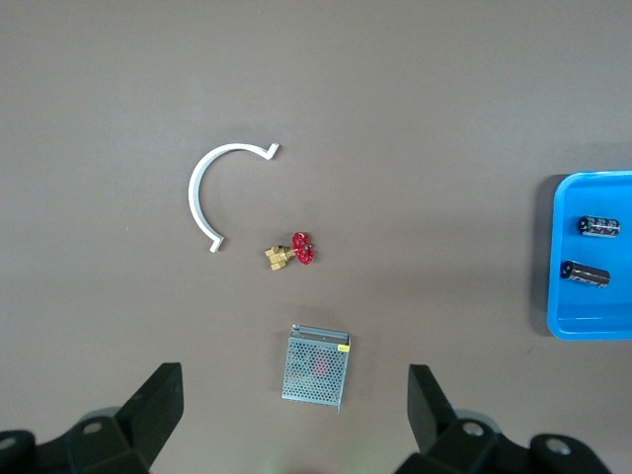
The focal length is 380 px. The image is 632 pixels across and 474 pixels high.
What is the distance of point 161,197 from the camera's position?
0.626 m

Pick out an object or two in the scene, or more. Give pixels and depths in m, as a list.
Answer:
- capacitor [585, 274]: 0.586 m

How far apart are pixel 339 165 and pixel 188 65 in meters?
0.280

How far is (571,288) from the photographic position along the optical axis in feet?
2.025

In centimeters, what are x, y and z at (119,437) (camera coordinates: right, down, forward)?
(-5.5, 5.4, 10.4)

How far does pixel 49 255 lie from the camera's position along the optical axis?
2.133 feet

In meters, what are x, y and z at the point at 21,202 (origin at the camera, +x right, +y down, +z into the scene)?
(-0.500, -0.064, 0.637)

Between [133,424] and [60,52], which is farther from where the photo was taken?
[60,52]

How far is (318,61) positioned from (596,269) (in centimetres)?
53.7

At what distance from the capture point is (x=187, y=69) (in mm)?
590

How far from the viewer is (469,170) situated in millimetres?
597

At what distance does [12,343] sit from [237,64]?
0.628 m

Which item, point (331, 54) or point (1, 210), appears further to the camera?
point (1, 210)

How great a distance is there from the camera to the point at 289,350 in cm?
62.2

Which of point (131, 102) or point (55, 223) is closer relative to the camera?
point (131, 102)

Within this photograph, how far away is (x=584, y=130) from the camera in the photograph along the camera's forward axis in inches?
22.82

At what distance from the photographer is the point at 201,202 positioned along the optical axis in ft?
2.048

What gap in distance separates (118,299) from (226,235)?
0.226 metres
